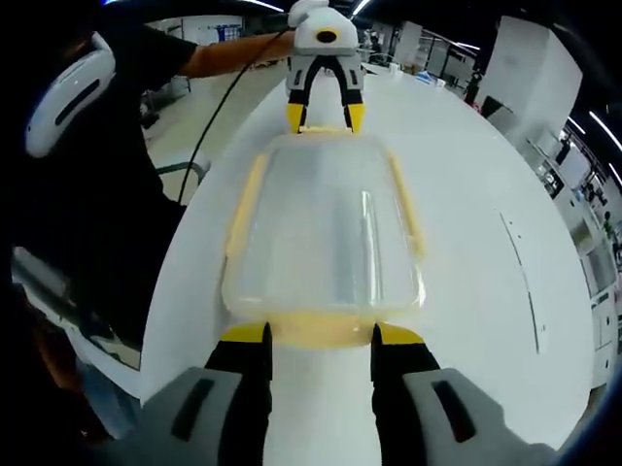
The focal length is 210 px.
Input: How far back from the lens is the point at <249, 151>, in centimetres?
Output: 33.4
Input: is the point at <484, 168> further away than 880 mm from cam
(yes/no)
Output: no
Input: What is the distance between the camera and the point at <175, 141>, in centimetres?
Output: 172.9
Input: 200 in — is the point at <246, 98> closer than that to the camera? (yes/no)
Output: yes
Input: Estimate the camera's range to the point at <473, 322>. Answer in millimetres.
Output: 190
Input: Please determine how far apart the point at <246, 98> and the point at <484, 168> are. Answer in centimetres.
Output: 319.1
